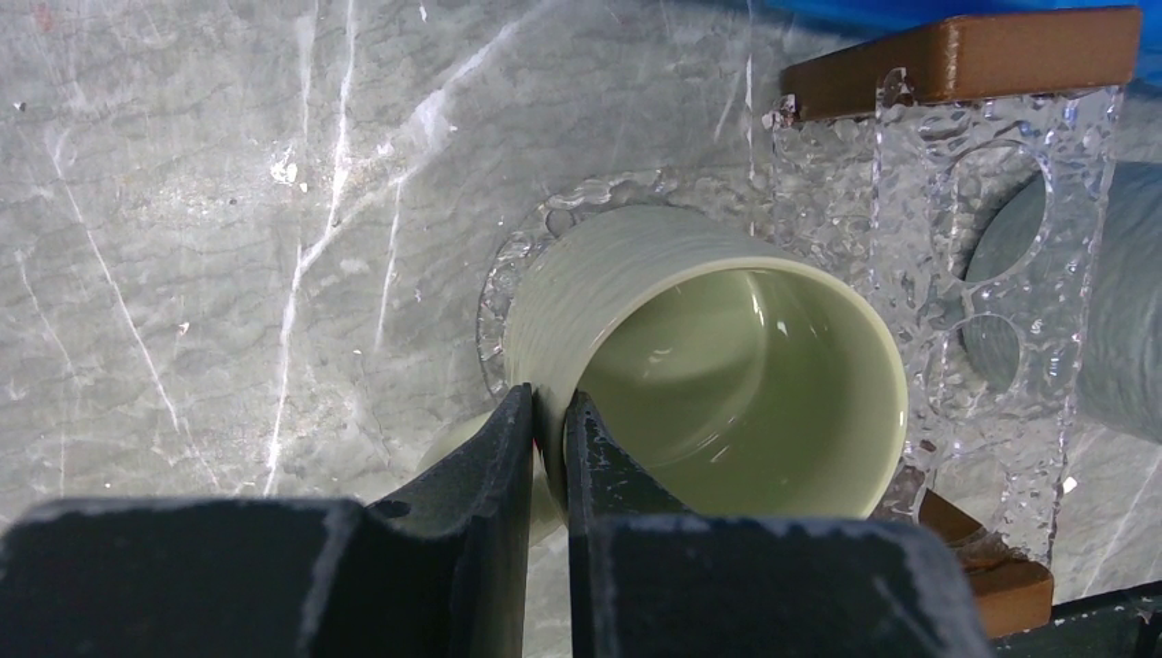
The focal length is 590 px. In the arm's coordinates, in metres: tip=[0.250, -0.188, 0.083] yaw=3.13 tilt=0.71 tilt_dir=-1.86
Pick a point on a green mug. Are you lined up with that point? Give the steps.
Green mug: pixel (713, 343)
Where the gripper would land, going straight down: (518, 339)
Error right in the picture ≈ 0.065 m
Error up in the picture ≈ 0.003 m
Picture right, in the arm's axes = (cos(yaw), sin(yaw)) = (cos(3.13), sin(3.13)) = (-1.000, 0.012)
Picture up, in the arm's axes = (-sin(yaw), cos(yaw)) = (-0.012, -1.000)
Move = error right × picture right + error up × picture up = 0.065 × (-1.000, 0.012) + 0.003 × (-0.012, -1.000) = (-0.065, -0.002) m
New position = tip + move = (0.250, -0.188) + (-0.065, -0.002) = (0.185, -0.190) m
Distance to move = √((-0.065)² + (-0.002)²) = 0.065 m
Lined up (within 0.02 m)? 0.065 ≥ 0.02, so no
